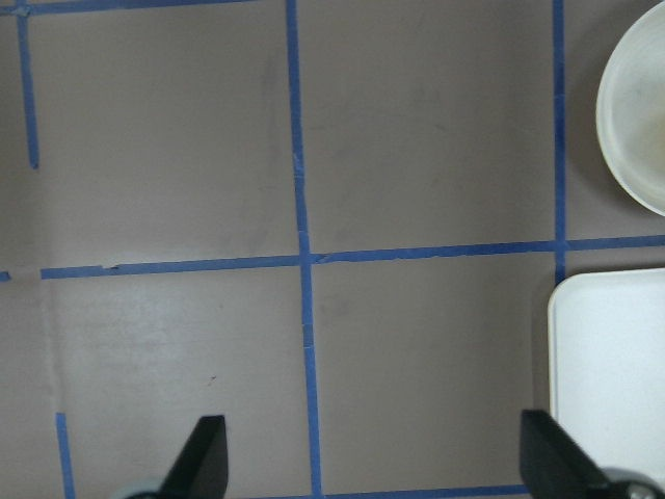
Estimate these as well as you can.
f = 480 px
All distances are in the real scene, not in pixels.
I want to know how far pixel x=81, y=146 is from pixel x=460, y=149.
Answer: 34.6 cm
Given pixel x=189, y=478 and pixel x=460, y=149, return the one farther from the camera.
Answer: Pixel x=460, y=149
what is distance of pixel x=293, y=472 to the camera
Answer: 47.4 cm
